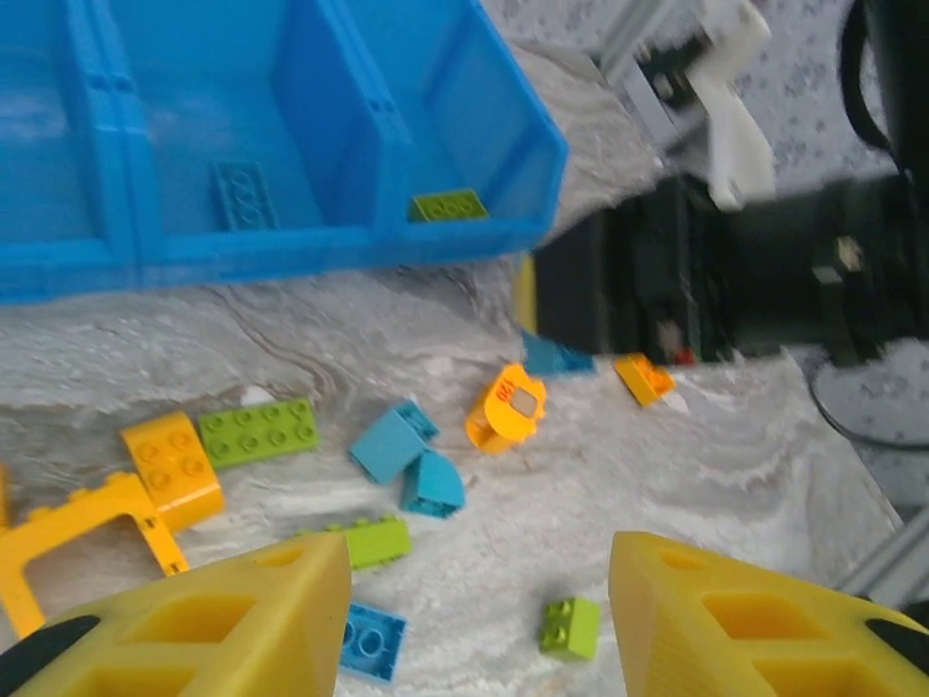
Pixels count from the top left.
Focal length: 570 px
The blue plate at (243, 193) or the small lime brick at (571, 626): which one is nearer the fingertips?
The small lime brick is the nearer one.
My fingers vs the flat blue brick at (370, 642): how far apart, left to right?
Roughly 2.2 inches left for the flat blue brick at (370, 642).
Does the robot need to move its hand up or down, as its camera sees things, to point at the flat blue brick at (370, 642)?
Nudge it down.
What is the depth gap between the gripper fingertips and the flat blue brick at (370, 642), along the approach direction only?
5.2 inches more.
